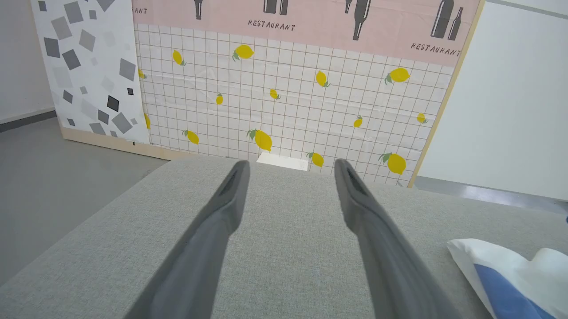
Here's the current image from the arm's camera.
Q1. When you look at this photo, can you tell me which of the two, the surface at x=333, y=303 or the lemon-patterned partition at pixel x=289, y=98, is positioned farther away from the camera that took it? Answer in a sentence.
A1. Out of the surface at x=333, y=303 and the lemon-patterned partition at pixel x=289, y=98, the one further from the camera is the lemon-patterned partition at pixel x=289, y=98.

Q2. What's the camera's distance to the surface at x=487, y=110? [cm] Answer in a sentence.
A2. The photo places the surface at x=487, y=110 at a depth of 96.6 cm.

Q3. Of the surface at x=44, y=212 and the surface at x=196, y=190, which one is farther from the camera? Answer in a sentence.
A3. Of the two, the surface at x=196, y=190 and the surface at x=44, y=212, the farther is the surface at x=44, y=212.

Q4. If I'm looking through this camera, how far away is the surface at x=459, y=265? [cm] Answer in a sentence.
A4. In this image, the depth of the surface at x=459, y=265 is roughly 26.9 cm.

